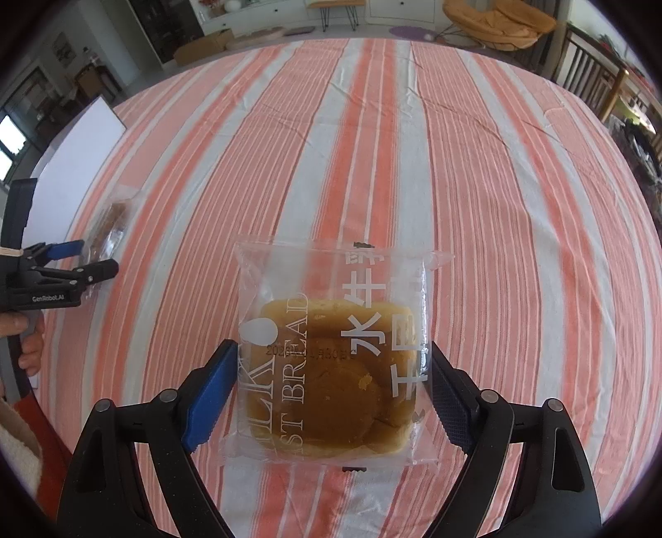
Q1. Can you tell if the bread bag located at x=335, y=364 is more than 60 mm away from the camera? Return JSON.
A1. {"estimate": true}

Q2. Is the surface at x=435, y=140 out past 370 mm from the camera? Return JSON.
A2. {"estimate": false}

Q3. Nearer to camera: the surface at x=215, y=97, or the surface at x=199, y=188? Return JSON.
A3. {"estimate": "surface at x=199, y=188"}

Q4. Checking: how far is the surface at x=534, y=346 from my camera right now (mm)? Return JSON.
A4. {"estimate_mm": 117}

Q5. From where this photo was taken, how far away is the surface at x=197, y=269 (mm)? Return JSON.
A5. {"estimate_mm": 166}

